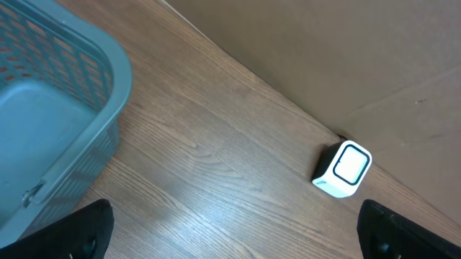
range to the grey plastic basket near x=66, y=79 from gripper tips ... 434 millimeters
